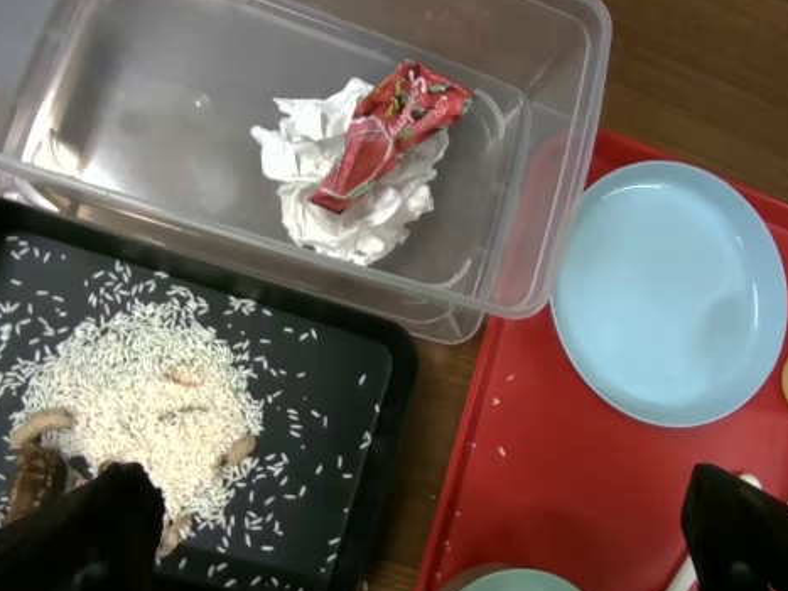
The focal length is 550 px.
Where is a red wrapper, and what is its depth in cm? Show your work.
Position in the image: (397, 129)
Opposite edges: (356, 106), (400, 155)
Apparent size = sqrt((400 - 356)^2 + (155 - 106)^2) = 66 px
Real size: about 4.1 cm
Depth = focal length * real size / apparent size = 550 * 4.1 / 66 = 34.2 cm
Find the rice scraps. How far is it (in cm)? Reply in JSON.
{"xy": [135, 390], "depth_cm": 31.6}
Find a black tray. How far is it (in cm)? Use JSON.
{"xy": [355, 433], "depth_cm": 34.0}
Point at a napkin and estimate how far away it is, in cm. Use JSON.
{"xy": [353, 235], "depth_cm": 31.0}
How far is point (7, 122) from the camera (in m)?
0.315
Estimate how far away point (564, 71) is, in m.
0.328
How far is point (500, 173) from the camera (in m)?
0.379
